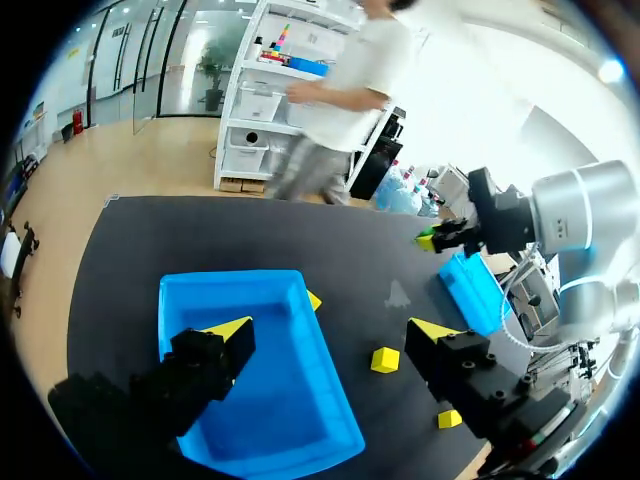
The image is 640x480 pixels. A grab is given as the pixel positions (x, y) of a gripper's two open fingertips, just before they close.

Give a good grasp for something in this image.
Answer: [[364, 351], [399, 371]]

